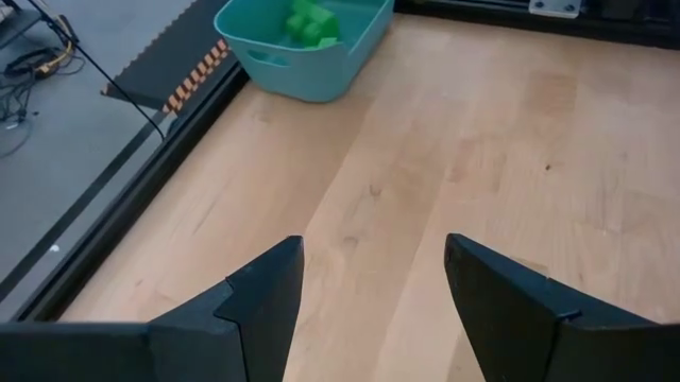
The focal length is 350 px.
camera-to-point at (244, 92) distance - 39.5cm
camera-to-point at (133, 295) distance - 28.3cm
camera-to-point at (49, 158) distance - 163.1cm
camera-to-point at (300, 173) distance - 32.7cm
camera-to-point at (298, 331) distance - 25.3cm
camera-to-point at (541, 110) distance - 32.8cm
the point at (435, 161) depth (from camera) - 31.4cm
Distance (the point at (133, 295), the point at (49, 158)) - 184.5cm
